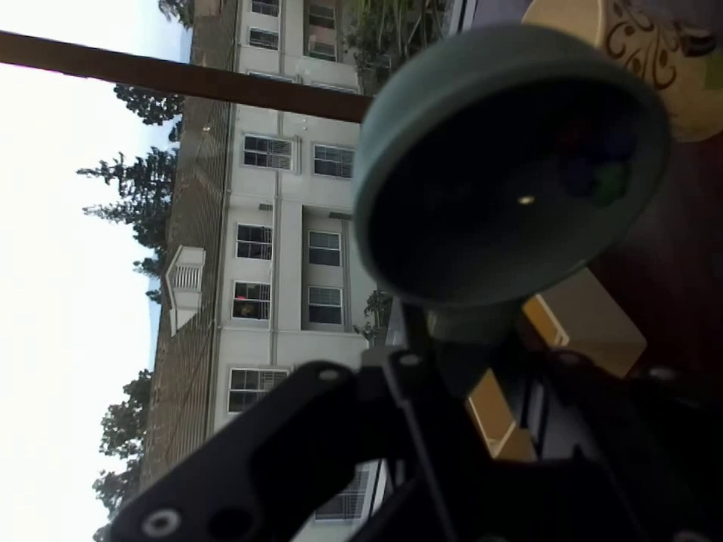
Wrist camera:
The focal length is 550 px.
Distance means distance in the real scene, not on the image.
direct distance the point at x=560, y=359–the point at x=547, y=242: 27mm
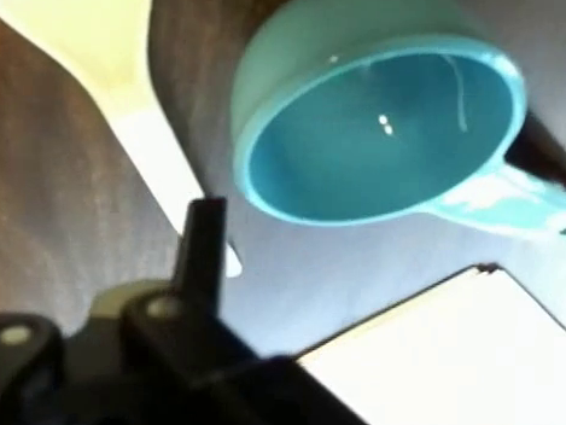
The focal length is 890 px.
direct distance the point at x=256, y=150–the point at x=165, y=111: 40mm
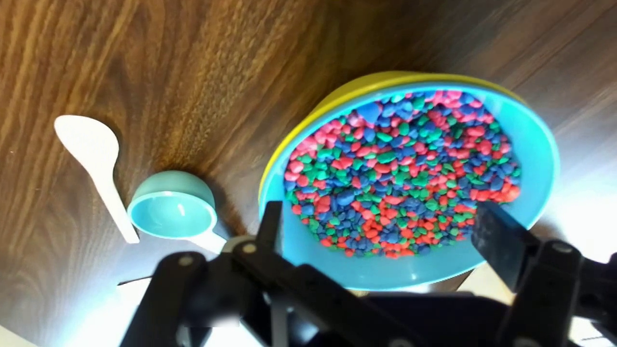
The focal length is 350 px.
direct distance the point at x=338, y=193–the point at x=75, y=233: 247mm
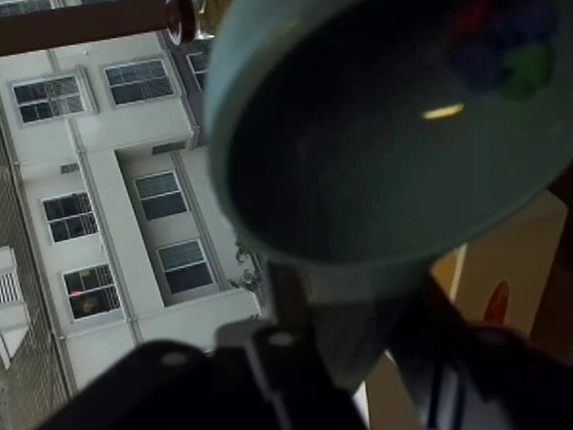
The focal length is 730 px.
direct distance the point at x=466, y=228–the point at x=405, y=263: 12mm
